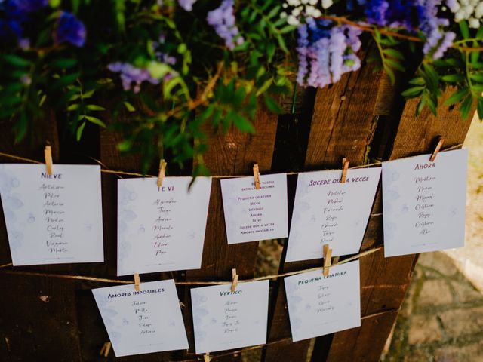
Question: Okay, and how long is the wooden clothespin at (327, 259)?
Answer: approx. 0.043 m

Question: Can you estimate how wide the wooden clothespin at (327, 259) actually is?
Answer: approx. 0.009 m

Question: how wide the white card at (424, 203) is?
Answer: approx. 0.116 m

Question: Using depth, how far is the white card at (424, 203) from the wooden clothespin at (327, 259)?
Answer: approx. 0.150 m

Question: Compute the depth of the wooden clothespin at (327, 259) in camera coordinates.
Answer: approx. 0.879 m

